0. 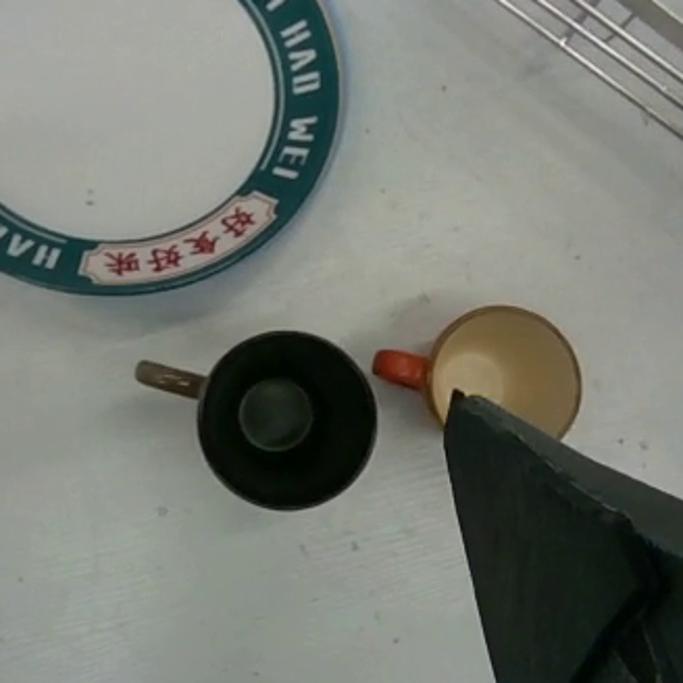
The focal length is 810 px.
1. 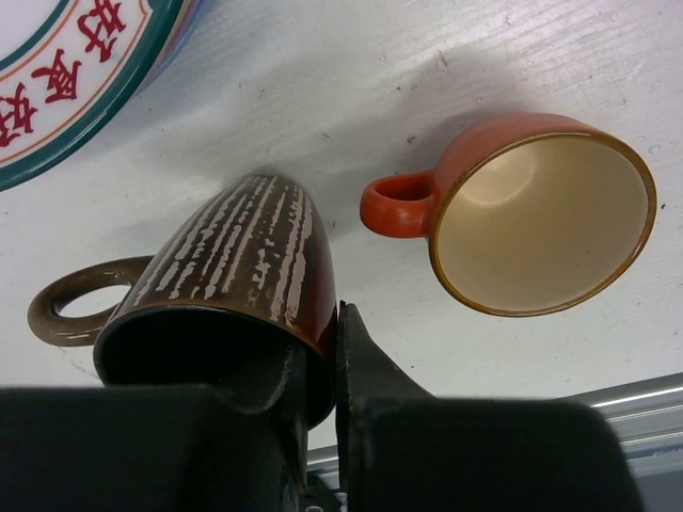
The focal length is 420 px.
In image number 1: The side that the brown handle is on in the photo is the left.
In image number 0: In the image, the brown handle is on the left.
